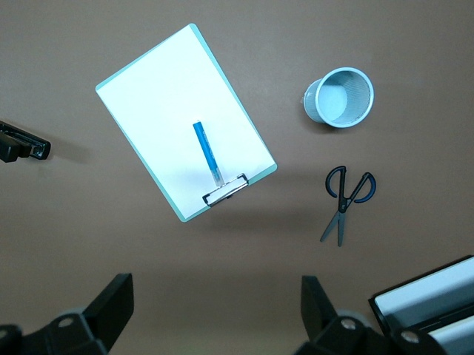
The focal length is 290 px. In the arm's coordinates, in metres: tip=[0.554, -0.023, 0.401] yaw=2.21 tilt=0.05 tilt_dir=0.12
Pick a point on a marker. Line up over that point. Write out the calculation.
Marker: pixel (198, 126)
Spot straight below the gripper: (236, 177)
Error right in the picture ≈ -0.069 m
Error up in the picture ≈ 0.098 m
Picture right, in the arm's axes = (cos(yaw), sin(yaw)) = (cos(2.21), sin(2.21)) = (-0.597, 0.803)
Picture up, in the arm's axes = (-sin(yaw), cos(yaw)) = (-0.803, -0.597)
Move = error right * picture right + error up * picture up = -0.069 * (-0.597, 0.803) + 0.098 * (-0.803, -0.597) = (-0.038, -0.114) m
Target = tip + move = (0.554, -0.023) + (-0.038, -0.114) = (0.516, -0.137) m
Length of the move = sqrt((-0.038)^2 + (-0.114)^2) = 0.120 m
Lined up before moving (within 0.02 m)? 0.120 >= 0.02, so no
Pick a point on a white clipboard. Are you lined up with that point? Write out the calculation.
White clipboard: pixel (175, 86)
Spot straight below the gripper: (236, 177)
Error right in the picture ≈ -0.112 m
Error up in the picture ≈ 0.170 m
Picture right, in the arm's axes = (cos(yaw), sin(yaw)) = (cos(2.21), sin(2.21)) = (-0.597, 0.803)
Picture up, in the arm's axes = (-sin(yaw), cos(yaw)) = (-0.803, -0.597)
Move = error right * picture right + error up * picture up = -0.112 * (-0.597, 0.803) + 0.170 * (-0.803, -0.597) = (-0.070, -0.191) m
Target = tip + move = (0.554, -0.023) + (-0.070, -0.191) = (0.484, -0.214) m
Length of the move = sqrt((-0.070)^2 + (-0.191)^2) = 0.203 m
Lined up (within 0.02 m)? 0.203 >= 0.02, so no
